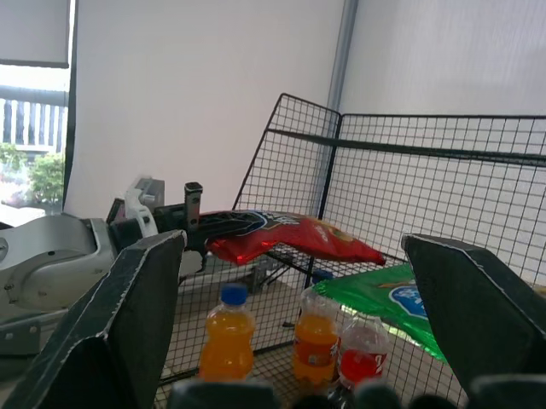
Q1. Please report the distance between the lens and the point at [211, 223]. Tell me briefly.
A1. Somewhere near 11.3 inches.

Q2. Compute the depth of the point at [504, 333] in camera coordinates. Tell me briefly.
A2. I'd estimate 2.5 inches.

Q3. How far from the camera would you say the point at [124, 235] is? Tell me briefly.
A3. Approximately 9.8 inches.

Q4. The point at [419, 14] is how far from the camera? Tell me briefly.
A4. 30.8 inches or so.

